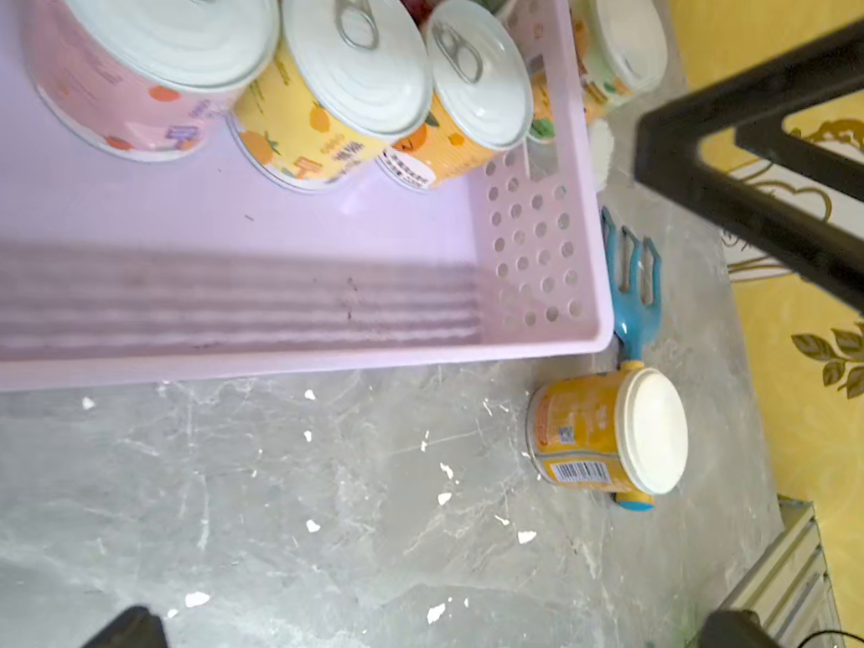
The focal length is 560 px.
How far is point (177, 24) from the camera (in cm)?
19.0
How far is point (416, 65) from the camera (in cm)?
25.6
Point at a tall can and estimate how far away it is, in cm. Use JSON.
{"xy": [153, 14], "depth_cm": 18.5}
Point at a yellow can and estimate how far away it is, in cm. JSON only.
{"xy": [606, 427], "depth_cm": 31.4}
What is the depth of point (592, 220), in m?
0.303
